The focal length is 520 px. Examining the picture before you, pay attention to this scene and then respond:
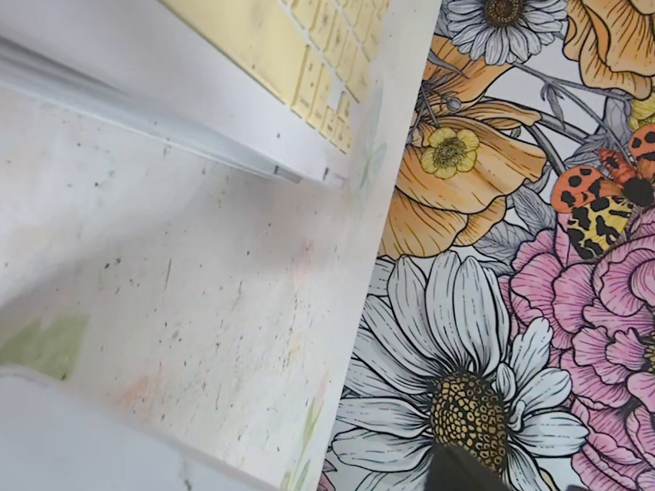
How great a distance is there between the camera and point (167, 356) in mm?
180

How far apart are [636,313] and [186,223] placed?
58.5 centimetres

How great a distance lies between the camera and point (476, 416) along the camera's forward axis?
667mm

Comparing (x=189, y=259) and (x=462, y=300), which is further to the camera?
(x=462, y=300)

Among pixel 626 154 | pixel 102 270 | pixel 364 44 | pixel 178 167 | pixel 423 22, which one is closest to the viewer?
pixel 102 270

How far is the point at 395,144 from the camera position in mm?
529

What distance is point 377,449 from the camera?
0.687m

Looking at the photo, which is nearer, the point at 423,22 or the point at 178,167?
the point at 178,167

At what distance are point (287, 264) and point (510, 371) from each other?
44.0 cm

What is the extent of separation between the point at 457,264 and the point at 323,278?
324 mm

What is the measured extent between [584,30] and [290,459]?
0.531 m

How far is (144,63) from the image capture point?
8.1 cm

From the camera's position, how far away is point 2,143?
88 mm

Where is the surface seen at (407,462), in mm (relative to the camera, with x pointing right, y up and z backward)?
(81, -234, -681)

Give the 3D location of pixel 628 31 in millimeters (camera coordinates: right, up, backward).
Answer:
(304, 216, -636)

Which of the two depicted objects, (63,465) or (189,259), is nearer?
(63,465)

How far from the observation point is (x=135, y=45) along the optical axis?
0.077 meters

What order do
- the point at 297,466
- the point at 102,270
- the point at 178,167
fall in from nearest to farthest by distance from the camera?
the point at 102,270, the point at 178,167, the point at 297,466

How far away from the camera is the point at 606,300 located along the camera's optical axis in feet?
2.109

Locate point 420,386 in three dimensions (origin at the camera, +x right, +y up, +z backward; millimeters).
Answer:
(96, -151, -679)

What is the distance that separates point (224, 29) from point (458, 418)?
629 mm

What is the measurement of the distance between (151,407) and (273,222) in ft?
0.334

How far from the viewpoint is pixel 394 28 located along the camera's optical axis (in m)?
0.398
